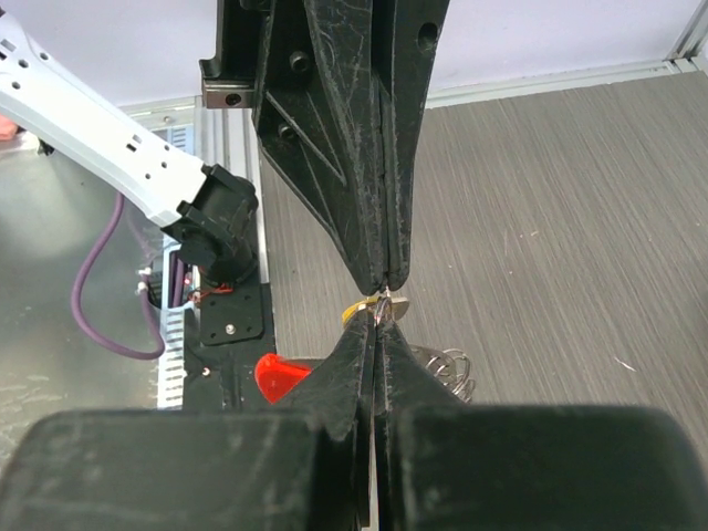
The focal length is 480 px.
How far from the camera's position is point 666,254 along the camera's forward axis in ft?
1.85

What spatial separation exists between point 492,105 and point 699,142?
29.9 cm

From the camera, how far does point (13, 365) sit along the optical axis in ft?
1.80

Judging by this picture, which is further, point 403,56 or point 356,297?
point 356,297

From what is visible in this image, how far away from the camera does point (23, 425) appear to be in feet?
1.68

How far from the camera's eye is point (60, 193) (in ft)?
2.20

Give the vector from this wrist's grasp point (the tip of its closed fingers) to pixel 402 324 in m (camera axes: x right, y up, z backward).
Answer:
(0.049, -0.047, -0.393)

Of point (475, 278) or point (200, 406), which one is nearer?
point (200, 406)

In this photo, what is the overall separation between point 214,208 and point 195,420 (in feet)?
1.50

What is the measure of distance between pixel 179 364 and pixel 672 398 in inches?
20.89

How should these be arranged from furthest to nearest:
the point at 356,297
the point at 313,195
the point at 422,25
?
the point at 356,297 > the point at 313,195 > the point at 422,25

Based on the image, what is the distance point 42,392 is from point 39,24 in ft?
1.48

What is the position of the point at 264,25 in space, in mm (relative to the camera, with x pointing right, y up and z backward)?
(-29, 80, -161)

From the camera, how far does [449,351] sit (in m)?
0.52

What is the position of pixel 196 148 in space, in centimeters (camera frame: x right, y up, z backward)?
(-22.1, 16.5, -69.1)

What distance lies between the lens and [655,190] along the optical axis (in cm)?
61.4

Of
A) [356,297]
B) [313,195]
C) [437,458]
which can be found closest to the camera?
[437,458]

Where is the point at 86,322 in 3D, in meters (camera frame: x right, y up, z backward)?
(-0.301, -0.065, -0.558)

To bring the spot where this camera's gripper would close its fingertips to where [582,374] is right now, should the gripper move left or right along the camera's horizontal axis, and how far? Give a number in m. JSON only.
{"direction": "right", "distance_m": 0.241}

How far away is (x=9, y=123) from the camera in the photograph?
71.6 centimetres

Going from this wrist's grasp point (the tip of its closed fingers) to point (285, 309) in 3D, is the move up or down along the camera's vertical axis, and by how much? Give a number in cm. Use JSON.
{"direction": "down", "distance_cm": 3.1}

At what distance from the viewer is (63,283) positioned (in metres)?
0.60

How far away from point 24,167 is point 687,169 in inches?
36.31

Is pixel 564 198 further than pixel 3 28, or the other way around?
pixel 564 198

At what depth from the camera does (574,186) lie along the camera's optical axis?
2.049ft

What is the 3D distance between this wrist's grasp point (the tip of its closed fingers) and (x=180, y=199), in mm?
351

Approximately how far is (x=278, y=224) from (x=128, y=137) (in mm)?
227
